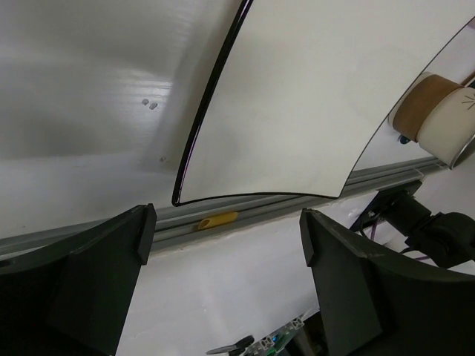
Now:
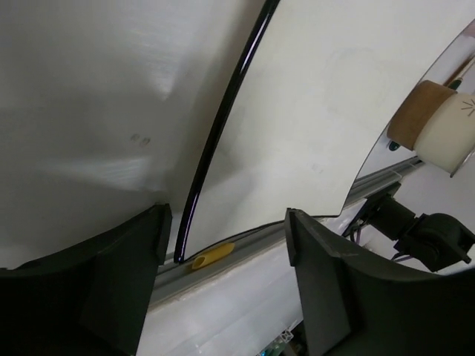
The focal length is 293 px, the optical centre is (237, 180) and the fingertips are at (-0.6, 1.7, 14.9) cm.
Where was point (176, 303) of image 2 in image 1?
[179, 252]
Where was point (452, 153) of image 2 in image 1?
[450, 144]
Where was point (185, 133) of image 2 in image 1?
[187, 101]
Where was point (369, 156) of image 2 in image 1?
[371, 145]
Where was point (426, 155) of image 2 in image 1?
[427, 146]
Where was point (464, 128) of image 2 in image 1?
[463, 121]
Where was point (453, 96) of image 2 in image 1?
[457, 90]
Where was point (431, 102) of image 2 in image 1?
[434, 95]
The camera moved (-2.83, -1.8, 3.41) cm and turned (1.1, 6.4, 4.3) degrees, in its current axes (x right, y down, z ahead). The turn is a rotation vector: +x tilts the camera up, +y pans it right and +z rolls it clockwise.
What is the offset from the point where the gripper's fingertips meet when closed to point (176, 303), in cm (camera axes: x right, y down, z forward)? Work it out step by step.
Same point in image 1: (179, 252)
Lens distortion: small
Without the rotation = (179, 252) rotated by (-1.1, -6.4, -4.3) degrees = (150, 266)
Shift in y = 266 - 303 = -37 px
Pixels from centre = 266 - 180 = 86 px
Depth = (focal length · move down - pixels from centre · move ahead) / shift = (293 · (-1.8) - 86 · 3.41) / (-37) = (-527.4 - 293.26) / (-37) = -820.66 / (-37) = 22.2 cm
Right of the camera = (x - centre x) · depth / focal length = (176 - 237) · 22.2 / 293 = -4.6 cm
Down from the camera = (y - centre y) · depth / focal length = (303 - 180) · 22.2 / 293 = 9.3 cm
Offset = (right, down, depth) - fingertips = (-4.6, 9.3, 22.2) - (-0.6, 1.7, 14.9) = (-4.0, 7.6, 7.3) cm
Between the fingers? no
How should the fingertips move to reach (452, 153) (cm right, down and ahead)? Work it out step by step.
Same point in image 1: (450, 144)
Lens distortion: small
Without the rotation = (450, 144) rotated by (-1.1, -6.4, -4.3) degrees = (400, 138)
Shift in x = 400 - 452 = -52 px
Pixels from centre = 400 - 237 = 163 px
Depth = (focal length · move right - pixels from centre · move ahead) / shift = (293 · (-2.83) - 163 · 3.41) / (-52) = (-829.19 - 555.83) / (-52) = -1385.02 / (-52) = 26.6 cm
Right of the camera ≈ 19.8 cm
Down from the camera ≈ -2.5 cm
Offset = (right, down, depth) - fingertips = (19.8, -2.5, 26.6) - (-0.6, 1.7, 14.9) = (20.4, -4.2, 11.7) cm
Between the fingers? no
